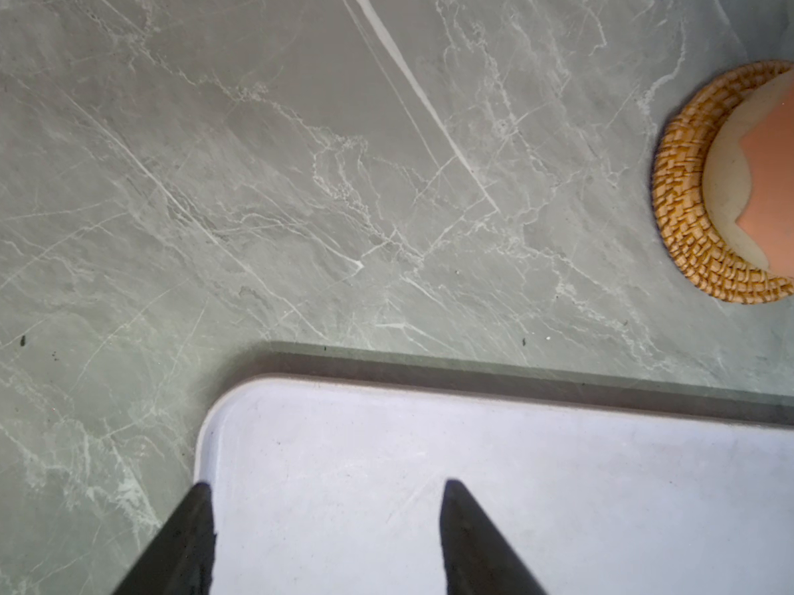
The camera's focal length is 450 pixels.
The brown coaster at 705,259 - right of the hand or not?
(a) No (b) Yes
b
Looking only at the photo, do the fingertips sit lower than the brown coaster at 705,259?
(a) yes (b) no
a
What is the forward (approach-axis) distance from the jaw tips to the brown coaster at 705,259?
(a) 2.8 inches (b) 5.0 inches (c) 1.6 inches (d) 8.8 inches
b
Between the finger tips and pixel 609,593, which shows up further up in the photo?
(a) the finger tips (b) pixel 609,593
a
